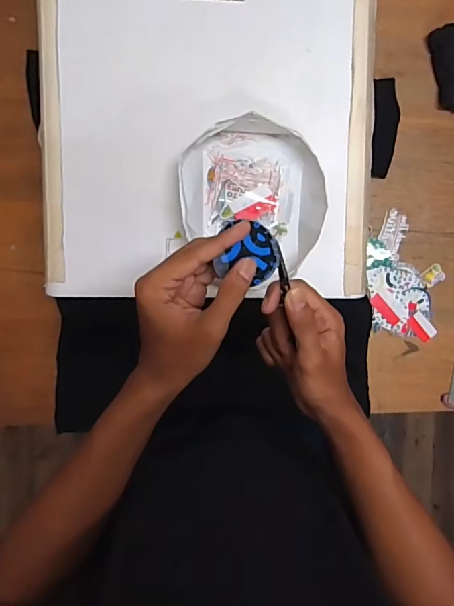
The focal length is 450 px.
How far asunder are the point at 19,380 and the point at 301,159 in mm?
551

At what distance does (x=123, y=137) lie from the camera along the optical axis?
1.850 feet

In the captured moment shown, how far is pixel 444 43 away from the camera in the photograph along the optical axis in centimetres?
68.3

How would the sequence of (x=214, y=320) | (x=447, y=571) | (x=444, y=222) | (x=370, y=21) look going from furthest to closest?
(x=444, y=222)
(x=370, y=21)
(x=447, y=571)
(x=214, y=320)

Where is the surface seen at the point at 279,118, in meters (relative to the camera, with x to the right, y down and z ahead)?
(0.066, -0.227, 0.547)

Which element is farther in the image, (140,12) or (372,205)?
(372,205)

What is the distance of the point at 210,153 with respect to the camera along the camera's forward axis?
0.548 meters

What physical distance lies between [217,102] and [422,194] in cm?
38.4

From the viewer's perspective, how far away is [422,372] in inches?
29.28

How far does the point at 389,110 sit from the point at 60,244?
1.763 feet

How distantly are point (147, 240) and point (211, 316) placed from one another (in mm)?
256

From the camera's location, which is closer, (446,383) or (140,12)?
(140,12)

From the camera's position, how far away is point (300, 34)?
538mm

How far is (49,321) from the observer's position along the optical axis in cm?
77.5

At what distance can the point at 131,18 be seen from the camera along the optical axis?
0.548 meters

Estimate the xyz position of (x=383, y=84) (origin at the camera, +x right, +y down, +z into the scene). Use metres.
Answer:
(0.256, -0.357, 0.707)

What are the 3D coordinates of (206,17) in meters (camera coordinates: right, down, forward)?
(-0.023, -0.347, 0.547)

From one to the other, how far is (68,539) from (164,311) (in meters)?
0.207

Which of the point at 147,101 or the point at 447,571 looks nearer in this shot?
the point at 447,571

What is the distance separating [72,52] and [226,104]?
0.190 m

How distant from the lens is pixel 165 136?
0.564 m

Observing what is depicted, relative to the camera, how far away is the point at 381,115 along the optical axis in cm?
69.6

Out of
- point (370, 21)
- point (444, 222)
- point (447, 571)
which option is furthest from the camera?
point (444, 222)
